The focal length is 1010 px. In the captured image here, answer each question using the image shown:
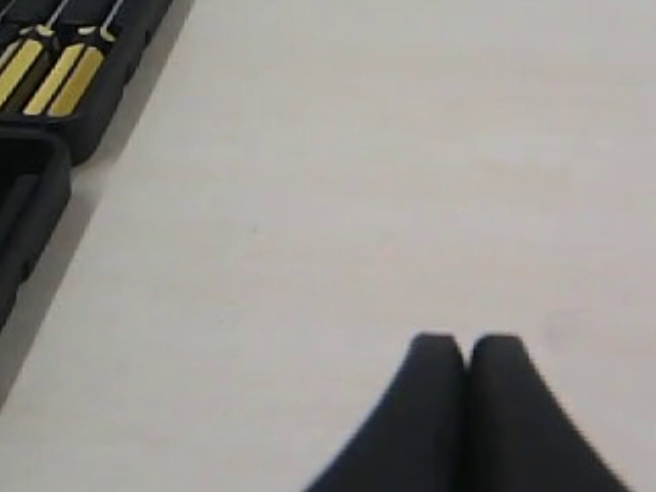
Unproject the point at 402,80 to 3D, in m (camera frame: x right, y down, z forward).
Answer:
(0.039, -0.086, 0.521)

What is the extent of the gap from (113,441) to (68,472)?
0.053 ft

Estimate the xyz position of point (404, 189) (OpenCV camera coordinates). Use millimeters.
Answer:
(34, -25, 445)

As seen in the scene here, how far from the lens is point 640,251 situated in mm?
405

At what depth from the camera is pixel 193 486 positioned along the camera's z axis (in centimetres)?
32.7

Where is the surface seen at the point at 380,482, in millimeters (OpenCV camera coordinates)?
(4, 19, 84)

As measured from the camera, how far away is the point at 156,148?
0.475 meters

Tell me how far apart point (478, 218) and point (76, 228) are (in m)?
0.165

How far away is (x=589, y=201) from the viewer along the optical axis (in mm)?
434

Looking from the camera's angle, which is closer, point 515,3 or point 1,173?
point 1,173

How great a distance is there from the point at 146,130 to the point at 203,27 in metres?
0.108

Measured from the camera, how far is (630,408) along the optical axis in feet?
1.122

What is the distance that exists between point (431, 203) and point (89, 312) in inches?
5.74

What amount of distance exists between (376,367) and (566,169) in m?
0.151

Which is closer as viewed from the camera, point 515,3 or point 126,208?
point 126,208

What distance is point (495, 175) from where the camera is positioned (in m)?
0.451

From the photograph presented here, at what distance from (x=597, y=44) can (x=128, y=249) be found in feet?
0.947

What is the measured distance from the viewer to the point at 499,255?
1.337 ft

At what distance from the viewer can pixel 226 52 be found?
1.796 feet

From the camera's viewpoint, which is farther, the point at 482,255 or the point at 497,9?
the point at 497,9

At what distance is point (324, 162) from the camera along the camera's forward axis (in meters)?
0.462
